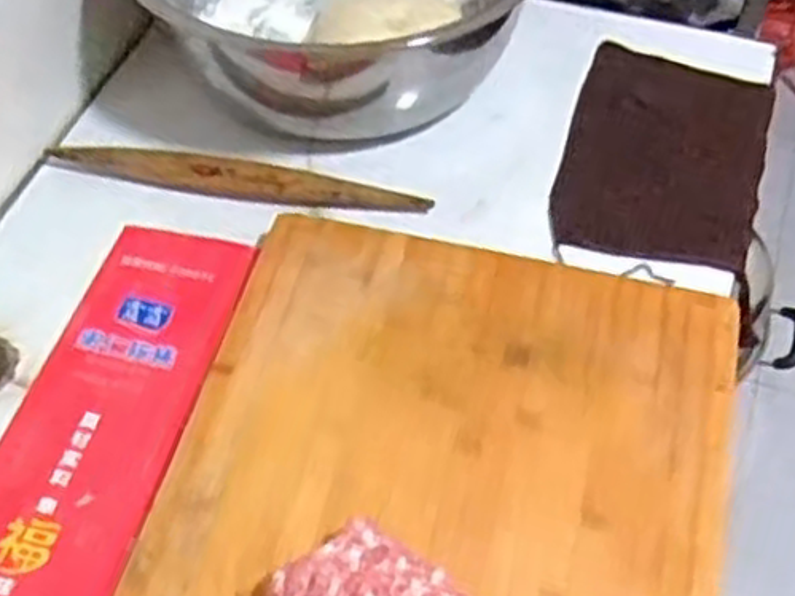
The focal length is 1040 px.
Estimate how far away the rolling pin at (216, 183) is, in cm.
89.4
